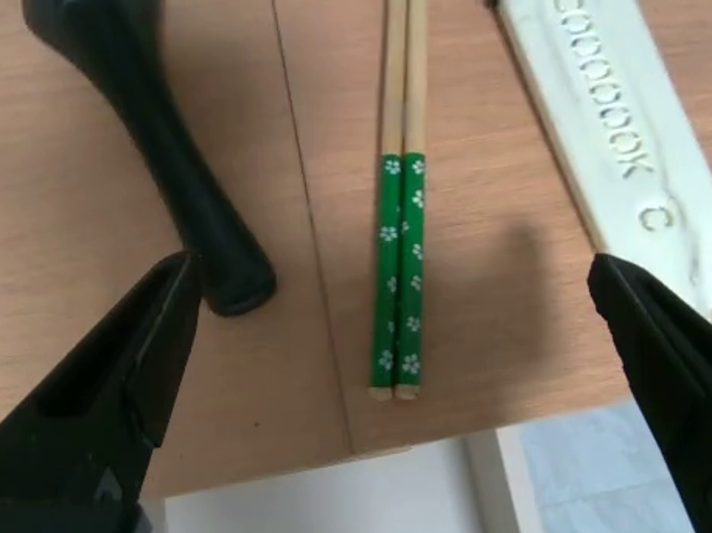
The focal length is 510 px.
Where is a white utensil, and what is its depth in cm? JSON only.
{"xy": [614, 140], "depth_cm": 16.5}
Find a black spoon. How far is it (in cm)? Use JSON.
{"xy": [171, 140], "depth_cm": 16.3}
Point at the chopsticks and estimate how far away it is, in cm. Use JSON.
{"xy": [401, 232], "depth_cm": 15.9}
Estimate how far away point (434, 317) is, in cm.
15.5
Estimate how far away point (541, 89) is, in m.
0.171
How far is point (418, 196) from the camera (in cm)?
16.0
